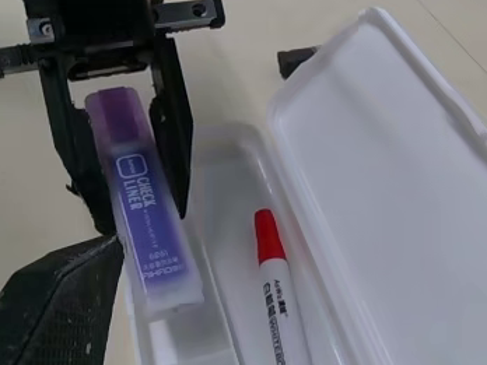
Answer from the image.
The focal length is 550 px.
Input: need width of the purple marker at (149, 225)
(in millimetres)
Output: About 24 millimetres.
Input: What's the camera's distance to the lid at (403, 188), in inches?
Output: 9.5 inches, roughly.
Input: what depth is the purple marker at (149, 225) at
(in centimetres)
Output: Looks like 22.4 centimetres.
